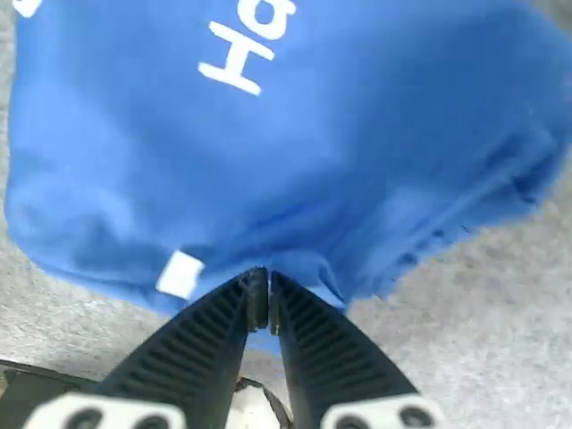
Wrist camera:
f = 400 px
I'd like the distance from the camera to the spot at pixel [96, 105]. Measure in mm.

143

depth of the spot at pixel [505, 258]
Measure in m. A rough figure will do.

0.19

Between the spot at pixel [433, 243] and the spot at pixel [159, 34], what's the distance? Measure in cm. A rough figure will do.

13

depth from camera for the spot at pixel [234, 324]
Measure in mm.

107

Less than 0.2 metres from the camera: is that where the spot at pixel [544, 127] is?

yes

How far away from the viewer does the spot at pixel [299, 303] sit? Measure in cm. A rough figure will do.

12

